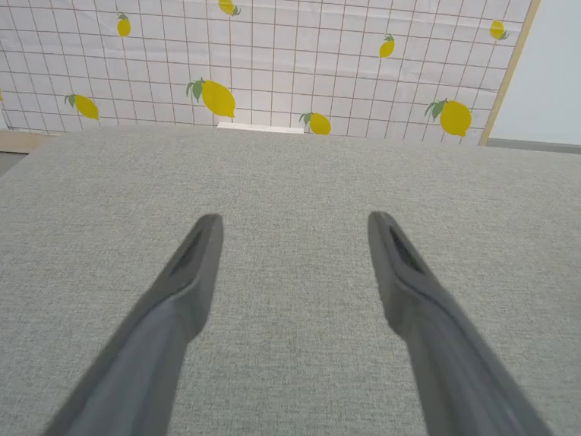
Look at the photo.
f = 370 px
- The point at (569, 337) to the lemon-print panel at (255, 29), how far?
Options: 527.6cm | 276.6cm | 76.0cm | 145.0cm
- 76.0cm
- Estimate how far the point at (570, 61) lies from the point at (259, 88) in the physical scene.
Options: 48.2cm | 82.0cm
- 82.0cm
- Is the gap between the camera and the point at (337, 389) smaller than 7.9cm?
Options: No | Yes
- No
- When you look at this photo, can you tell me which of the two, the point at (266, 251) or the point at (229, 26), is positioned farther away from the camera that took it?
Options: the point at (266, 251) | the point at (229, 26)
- the point at (229, 26)
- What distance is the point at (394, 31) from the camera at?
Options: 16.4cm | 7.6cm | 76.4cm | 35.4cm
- 76.4cm
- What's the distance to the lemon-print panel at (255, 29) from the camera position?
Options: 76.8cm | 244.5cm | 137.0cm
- 76.8cm
